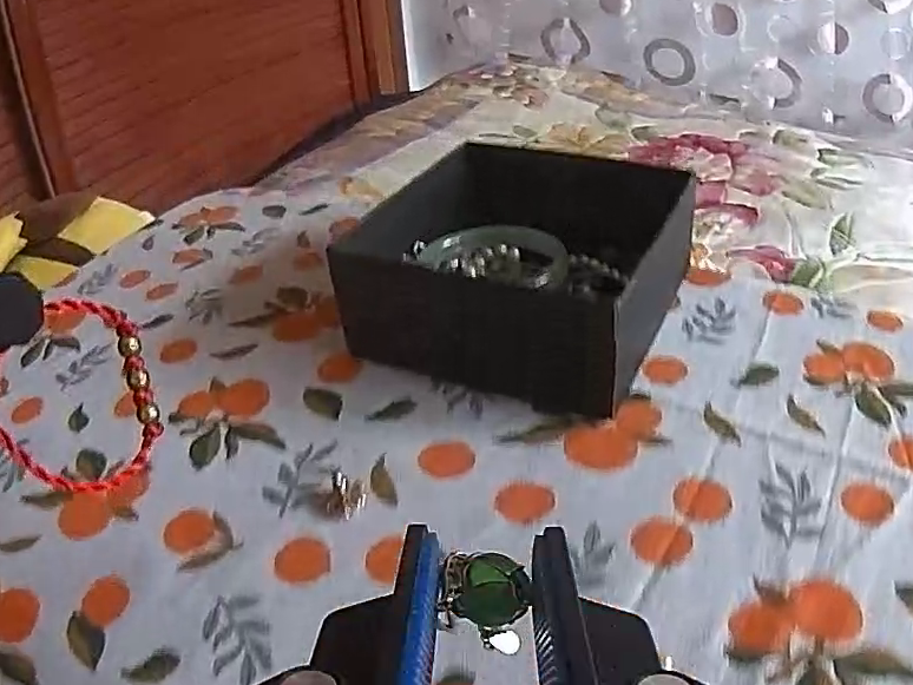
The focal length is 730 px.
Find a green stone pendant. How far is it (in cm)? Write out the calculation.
Pixel: (488, 594)
Endpoints: (463, 620), (508, 558)
Size in pixels = √((508 − 463)² + (620 − 558)²) = 77 px
True size ≈ 1.3 cm
Distance = focal length × true size / size in pixels = 730 × 1.3 / 77 = 12.3 cm
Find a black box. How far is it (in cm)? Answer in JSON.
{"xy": [512, 297], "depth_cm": 26.2}
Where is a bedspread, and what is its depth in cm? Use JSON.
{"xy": [901, 520], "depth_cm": 22.5}
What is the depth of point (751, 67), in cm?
185.9
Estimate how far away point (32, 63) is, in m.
0.74
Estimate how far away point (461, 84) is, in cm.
139.2
